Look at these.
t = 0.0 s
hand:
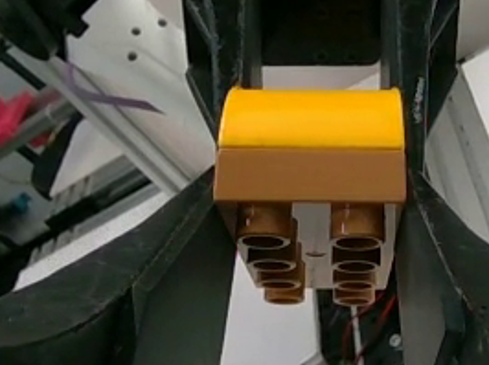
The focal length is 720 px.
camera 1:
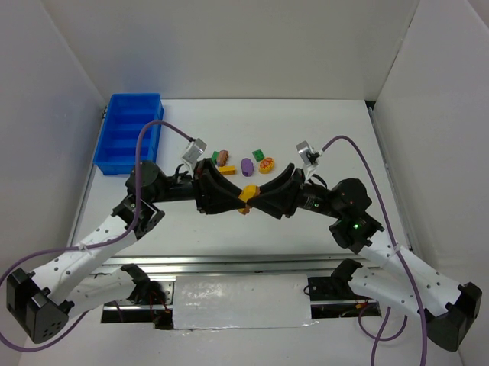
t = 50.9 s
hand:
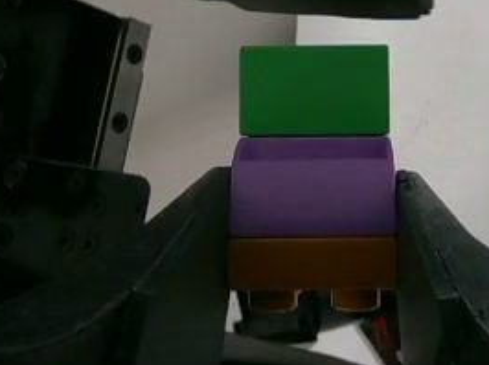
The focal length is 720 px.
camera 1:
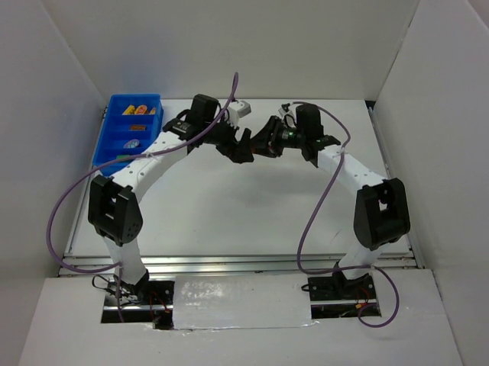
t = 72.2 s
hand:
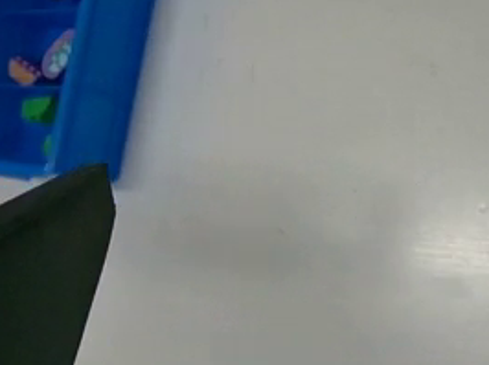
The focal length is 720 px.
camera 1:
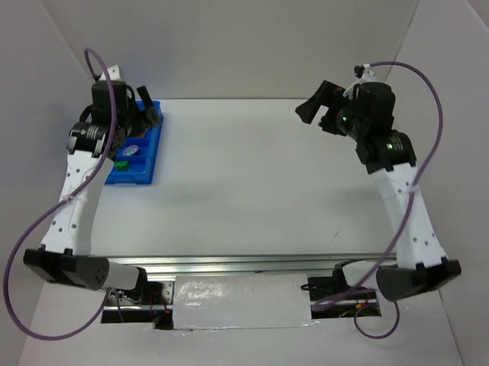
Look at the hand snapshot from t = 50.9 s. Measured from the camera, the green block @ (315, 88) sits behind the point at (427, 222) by 4.1cm.
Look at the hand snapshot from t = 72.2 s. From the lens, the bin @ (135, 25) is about 74.6cm away.
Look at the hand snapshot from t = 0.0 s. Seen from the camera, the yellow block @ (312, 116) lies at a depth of 12.3cm.
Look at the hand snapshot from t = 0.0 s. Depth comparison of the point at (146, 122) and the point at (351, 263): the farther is the point at (146, 122).
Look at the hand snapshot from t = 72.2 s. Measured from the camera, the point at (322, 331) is 58.0cm away.
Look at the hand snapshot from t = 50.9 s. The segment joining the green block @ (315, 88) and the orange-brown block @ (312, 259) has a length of 3.6cm.
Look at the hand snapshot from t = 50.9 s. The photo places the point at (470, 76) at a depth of 46.6cm.
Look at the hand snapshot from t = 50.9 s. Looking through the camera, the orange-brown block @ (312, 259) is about 13.6cm away.
